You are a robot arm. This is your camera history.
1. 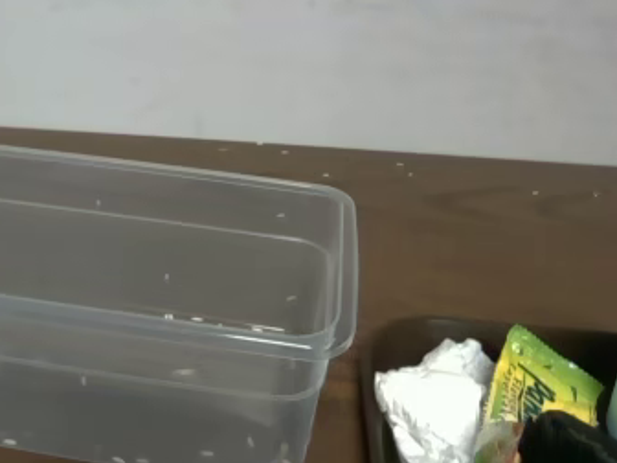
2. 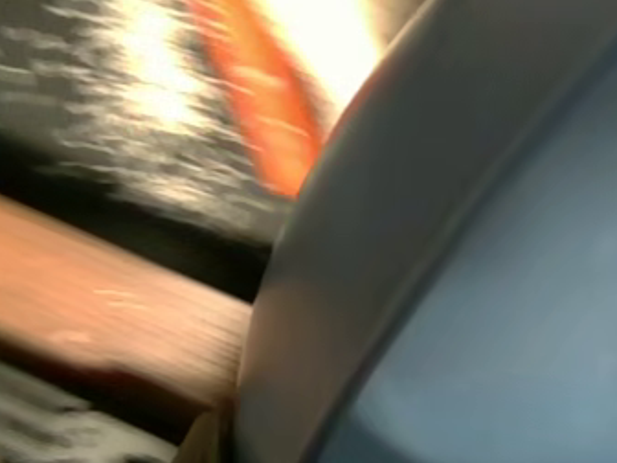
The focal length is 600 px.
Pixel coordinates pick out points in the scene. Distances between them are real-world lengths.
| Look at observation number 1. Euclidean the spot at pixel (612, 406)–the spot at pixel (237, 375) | 20.6 centimetres |
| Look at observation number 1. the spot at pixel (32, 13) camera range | 53.4 centimetres |
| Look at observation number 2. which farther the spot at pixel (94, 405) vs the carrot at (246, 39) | the spot at pixel (94, 405) |
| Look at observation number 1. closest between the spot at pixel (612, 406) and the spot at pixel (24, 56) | the spot at pixel (612, 406) |
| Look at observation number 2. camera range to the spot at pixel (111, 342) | 30.1 centimetres |
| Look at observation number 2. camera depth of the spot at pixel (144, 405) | 30.9 centimetres |
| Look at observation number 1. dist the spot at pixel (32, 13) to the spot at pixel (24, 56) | 4.2 centimetres |
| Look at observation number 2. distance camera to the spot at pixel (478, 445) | 14.4 centimetres |
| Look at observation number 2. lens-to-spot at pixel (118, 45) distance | 26.3 centimetres |
